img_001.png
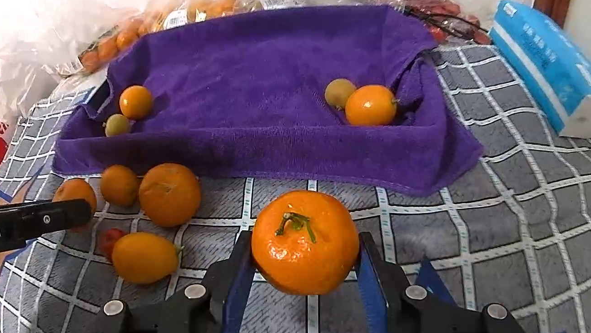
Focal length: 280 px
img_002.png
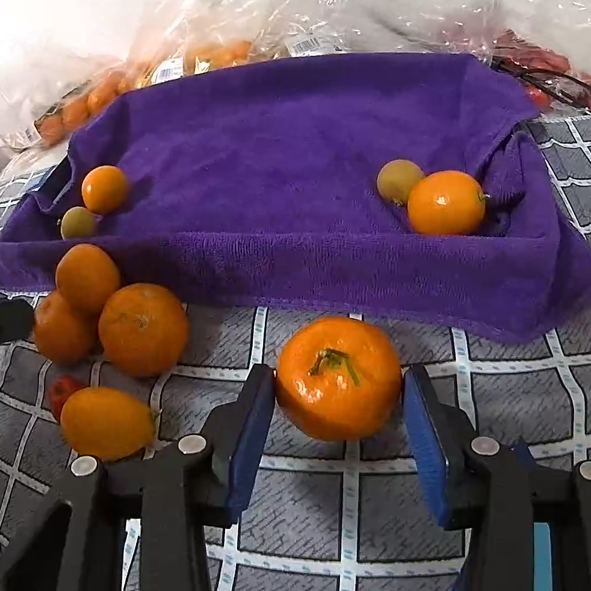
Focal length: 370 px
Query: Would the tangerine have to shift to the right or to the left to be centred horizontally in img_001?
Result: right
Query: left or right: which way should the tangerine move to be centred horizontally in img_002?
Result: left
